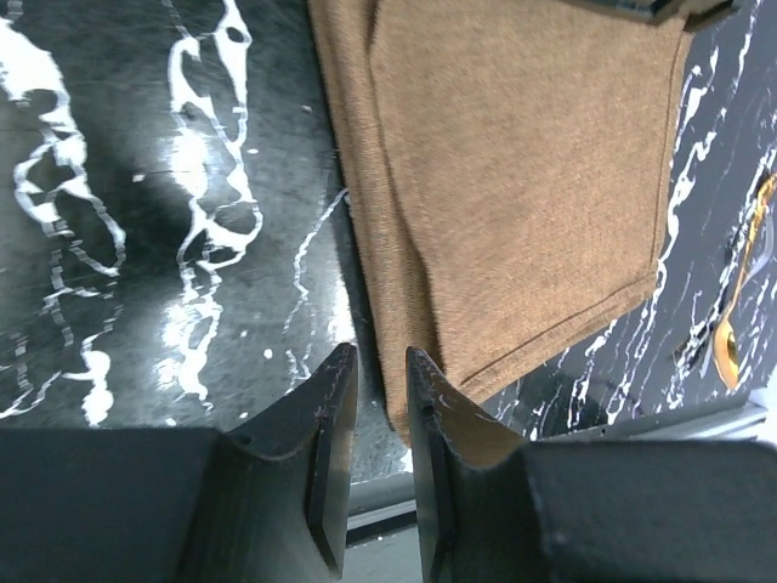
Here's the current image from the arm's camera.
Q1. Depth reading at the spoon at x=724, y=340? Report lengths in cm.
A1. About 45.2 centimetres.

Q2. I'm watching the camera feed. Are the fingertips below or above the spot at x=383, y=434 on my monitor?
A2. In the photo, the fingertips are above the spot at x=383, y=434.

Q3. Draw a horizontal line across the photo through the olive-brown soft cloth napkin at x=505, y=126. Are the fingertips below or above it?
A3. In the photo, the fingertips are below the olive-brown soft cloth napkin at x=505, y=126.

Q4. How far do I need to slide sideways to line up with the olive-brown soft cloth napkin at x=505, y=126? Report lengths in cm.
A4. My estimate is 5.6 centimetres right.

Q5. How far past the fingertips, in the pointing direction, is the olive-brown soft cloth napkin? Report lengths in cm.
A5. The olive-brown soft cloth napkin is 12.4 centimetres ahead.

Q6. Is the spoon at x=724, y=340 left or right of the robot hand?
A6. From what I can see, right.

